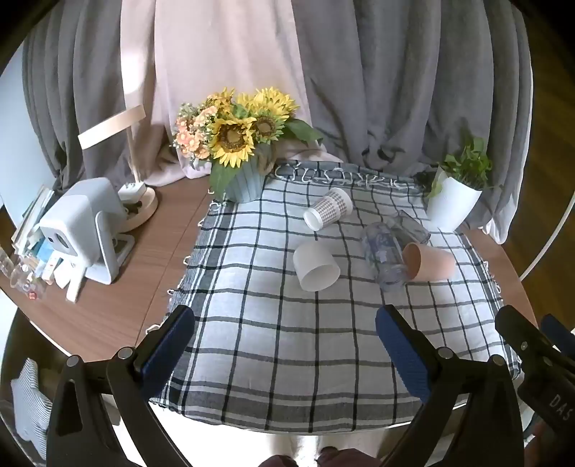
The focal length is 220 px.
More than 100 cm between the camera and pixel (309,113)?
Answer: No.
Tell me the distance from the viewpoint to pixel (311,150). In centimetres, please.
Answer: The depth is 61.6 cm.
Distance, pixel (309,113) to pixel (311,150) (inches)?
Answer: I'd say 4.5 in.
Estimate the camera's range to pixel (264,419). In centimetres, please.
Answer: Pixel (264,419) sits about 22.2 cm away.
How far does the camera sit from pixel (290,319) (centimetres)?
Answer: Around 33.1 cm.
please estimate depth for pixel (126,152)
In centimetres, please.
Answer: Depth: 58.4 cm.
